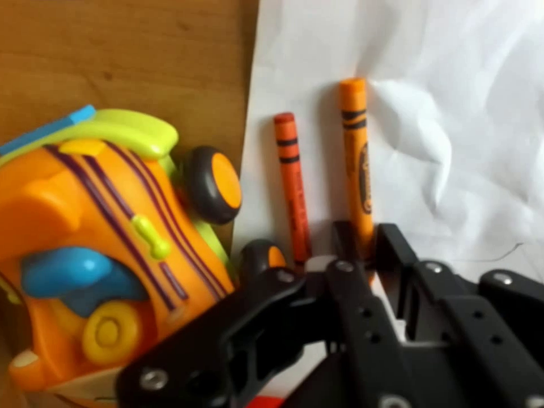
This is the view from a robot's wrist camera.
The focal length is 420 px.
[INFO] depth reading for the orange crayon seen at x=358, y=153: 144 mm
[INFO] depth reading for the orange toy car seen at x=114, y=215: 119 mm
[INFO] depth reading for the red-orange crayon seen at x=292, y=181: 152 mm
[INFO] depth reading for the spot at pixel x=222, y=130: 152 mm
[INFO] depth reading for the spot at pixel x=130, y=198: 121 mm
